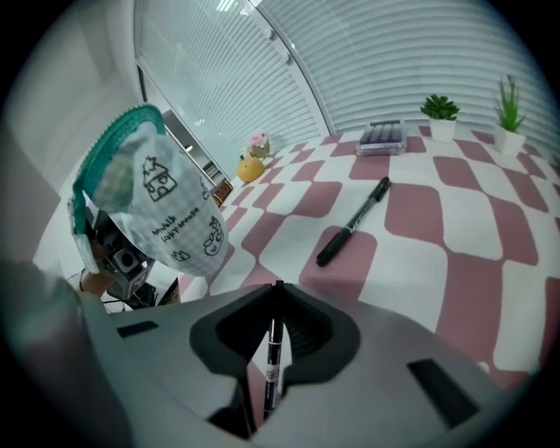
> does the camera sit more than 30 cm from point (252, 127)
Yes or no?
Yes
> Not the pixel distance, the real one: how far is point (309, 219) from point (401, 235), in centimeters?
11.3 cm
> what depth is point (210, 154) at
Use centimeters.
103.5 cm
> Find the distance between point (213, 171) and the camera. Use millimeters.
2000 mm
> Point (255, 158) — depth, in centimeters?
42.2 cm
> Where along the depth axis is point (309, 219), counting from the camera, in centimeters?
18.2 cm
